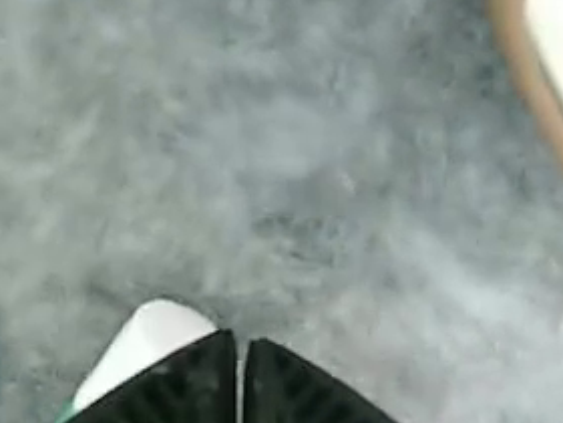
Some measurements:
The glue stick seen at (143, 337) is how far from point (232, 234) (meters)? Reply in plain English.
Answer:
Taking depth into account, point (232, 234) and the glue stick seen at (143, 337) are 0.02 m apart.
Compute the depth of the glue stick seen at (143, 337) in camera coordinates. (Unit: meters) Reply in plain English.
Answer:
The distance from the camera to the glue stick seen at (143, 337) is 0.15 m.
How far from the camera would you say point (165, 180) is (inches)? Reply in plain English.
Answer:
The distance between the lens and point (165, 180) is 6 in.
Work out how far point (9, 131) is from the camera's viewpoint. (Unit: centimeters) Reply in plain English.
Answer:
Measured from the camera, point (9, 131) is 14 cm away.
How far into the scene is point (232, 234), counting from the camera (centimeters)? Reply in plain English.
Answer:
Looking through the camera, point (232, 234) is about 15 cm away.
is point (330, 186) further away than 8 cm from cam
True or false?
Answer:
true
